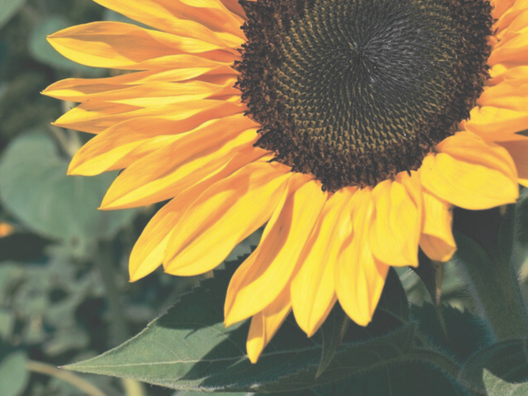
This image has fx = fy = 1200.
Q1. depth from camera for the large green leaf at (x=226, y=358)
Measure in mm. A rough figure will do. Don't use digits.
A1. Four hundred forty-two millimetres

